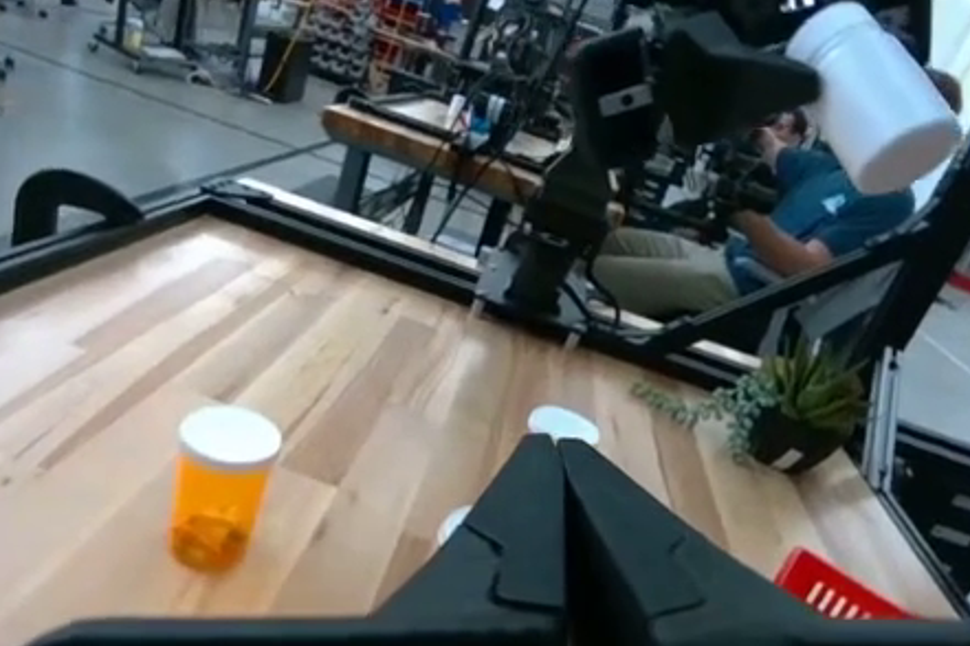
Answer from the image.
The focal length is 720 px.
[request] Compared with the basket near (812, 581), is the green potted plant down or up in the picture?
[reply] up
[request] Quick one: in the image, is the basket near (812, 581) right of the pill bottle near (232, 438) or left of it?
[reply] right
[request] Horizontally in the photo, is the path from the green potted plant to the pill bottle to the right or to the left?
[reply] left
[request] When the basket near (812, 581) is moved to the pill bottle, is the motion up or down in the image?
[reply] up
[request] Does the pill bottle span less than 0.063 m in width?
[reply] yes
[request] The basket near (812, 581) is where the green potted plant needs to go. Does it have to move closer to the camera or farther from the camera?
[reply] closer
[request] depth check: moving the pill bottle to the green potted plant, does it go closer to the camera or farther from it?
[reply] farther
